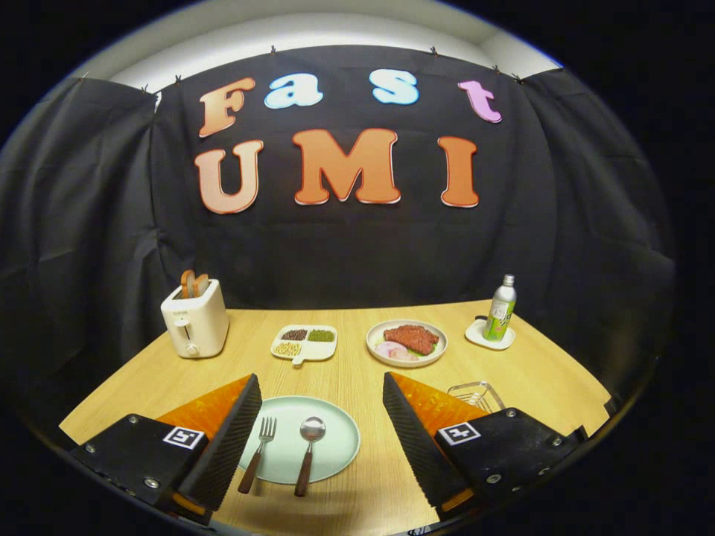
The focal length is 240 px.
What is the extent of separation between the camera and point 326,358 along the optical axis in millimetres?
518

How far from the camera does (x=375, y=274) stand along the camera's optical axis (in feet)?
2.867

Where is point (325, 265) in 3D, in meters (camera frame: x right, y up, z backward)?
(-0.114, 0.011, -0.859)

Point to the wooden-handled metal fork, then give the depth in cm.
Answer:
(258,451), 22.7 cm

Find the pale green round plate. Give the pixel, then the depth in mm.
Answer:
[339, 455], 241 mm

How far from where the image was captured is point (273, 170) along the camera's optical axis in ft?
2.482

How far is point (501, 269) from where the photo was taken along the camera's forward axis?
893mm

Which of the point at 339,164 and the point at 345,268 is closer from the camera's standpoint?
the point at 339,164

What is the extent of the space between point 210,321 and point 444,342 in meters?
0.557

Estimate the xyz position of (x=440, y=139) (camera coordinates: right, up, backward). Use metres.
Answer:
(0.326, 0.541, -0.749)

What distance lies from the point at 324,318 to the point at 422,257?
1.392 feet

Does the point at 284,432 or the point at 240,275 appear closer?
the point at 284,432

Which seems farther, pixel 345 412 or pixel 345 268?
pixel 345 268

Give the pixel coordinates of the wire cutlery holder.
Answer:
(478, 394)

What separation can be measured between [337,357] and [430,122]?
37.10 inches

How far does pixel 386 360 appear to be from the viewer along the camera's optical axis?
1.599 ft

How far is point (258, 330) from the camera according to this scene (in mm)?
647

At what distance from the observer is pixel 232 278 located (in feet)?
2.849

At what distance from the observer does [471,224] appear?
2.756 ft

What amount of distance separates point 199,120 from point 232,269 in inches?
30.26
